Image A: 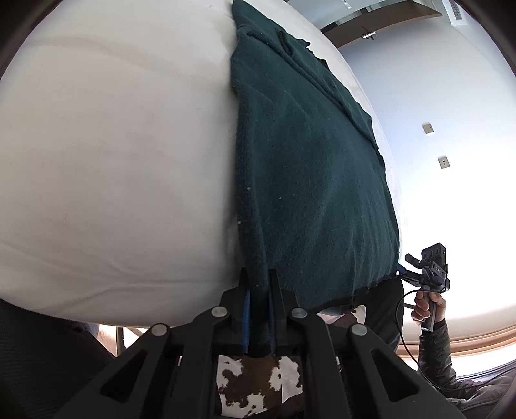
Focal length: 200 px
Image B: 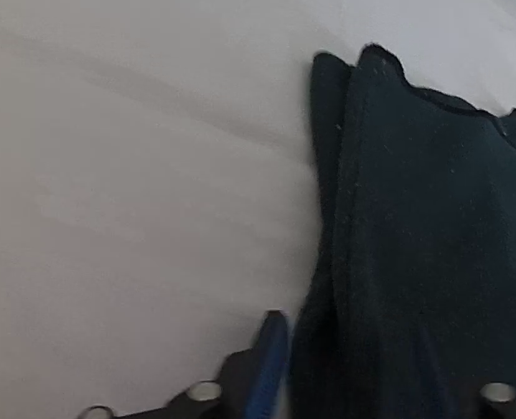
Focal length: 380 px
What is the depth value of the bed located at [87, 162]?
approx. 15.2 cm

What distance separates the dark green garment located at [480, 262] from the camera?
approx. 15.7 cm

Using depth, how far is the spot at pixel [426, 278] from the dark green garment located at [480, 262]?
approx. 3.6 cm

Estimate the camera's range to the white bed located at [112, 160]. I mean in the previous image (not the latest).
approx. 7.9 cm

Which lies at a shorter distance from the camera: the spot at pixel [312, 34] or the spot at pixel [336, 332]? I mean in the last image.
the spot at pixel [336, 332]

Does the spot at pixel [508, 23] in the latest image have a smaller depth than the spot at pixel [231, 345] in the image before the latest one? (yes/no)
no

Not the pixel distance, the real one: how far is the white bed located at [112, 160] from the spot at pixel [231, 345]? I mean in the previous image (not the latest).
approx. 10.4 cm

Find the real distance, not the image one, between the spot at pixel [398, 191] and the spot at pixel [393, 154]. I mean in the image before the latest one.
approx. 104.7 cm

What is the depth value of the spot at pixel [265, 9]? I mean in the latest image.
approx. 26.8 cm

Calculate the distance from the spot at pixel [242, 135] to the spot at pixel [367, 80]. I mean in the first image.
approx. 222.3 cm

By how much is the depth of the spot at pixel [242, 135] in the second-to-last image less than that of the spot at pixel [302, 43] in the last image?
11.8 cm

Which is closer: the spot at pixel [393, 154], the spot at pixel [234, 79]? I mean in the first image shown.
the spot at pixel [234, 79]

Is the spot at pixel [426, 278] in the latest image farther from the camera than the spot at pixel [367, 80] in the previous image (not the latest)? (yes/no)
no

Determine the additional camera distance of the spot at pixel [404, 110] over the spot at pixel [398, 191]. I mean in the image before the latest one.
approx. 60.3 cm

